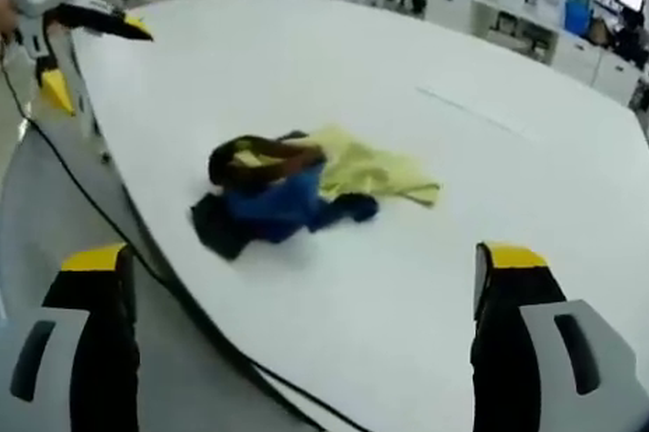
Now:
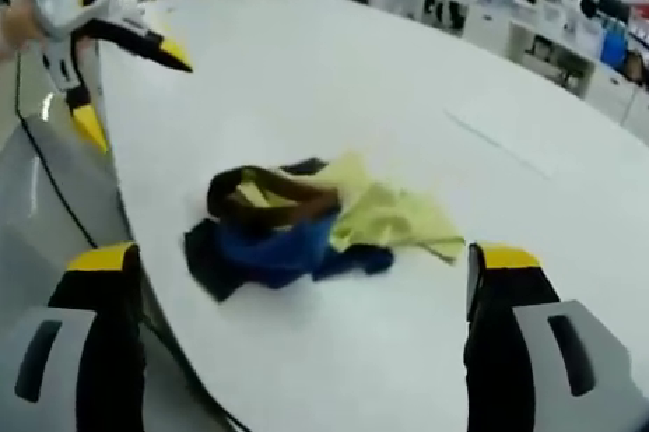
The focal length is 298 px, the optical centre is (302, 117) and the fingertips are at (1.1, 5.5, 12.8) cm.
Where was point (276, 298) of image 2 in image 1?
[278, 251]
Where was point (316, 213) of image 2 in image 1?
[302, 164]
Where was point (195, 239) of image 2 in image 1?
[200, 209]
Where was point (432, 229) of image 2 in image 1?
[409, 178]
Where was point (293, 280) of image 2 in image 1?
[291, 233]
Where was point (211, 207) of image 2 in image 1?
[213, 177]
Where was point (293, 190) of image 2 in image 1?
[281, 150]
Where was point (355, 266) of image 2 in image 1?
[345, 215]
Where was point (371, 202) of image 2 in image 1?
[351, 159]
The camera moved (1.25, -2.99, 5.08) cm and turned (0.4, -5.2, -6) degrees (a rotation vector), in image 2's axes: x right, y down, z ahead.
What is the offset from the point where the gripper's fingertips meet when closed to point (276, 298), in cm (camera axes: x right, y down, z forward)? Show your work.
Same point in image 1: (278, 251)
Lens distortion: too large to triangulate
Depth by eye ≈ 25.2 cm
Right of the camera ≈ -2.5 cm
Down from the camera ≈ 17.7 cm
Offset = (right, down, depth) − fingertips = (-2.5, 17.7, 25.2) − (1.1, 5.5, 12.8) = (-3.6, 12.2, 12.4) cm
Would the fingertips close on that exact spot? no
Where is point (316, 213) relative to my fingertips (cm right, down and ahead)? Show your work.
Same point in image 1: (302, 164)
Lens distortion: small
Without the rotation = (302, 164) rotated by (-0.4, 5.2, 6) degrees = (324, 167)
Disparity in y = 167 − 213 = -46 px
Pixels from centre = 167 − 117 = 50 px
Depth = (focal length × move down − pixels from centre × move ahead) ÷ disparity = (298 × (-2.99) − 50 × 5.08) ÷ (-46) = (-891.02 − 254) ÷ (-46) = -1145.02 ÷ (-46) = 24.9 cm
Right of the camera ≈ 1.2 cm
Down from the camera ≈ 8.3 cm
Offset = (right, down, depth) − fingertips = (1.2, 8.3, 24.9) − (1.1, 5.5, 12.8) = (0.1, 2.8, 12.1) cm
Would the fingertips close on that exact spot? no
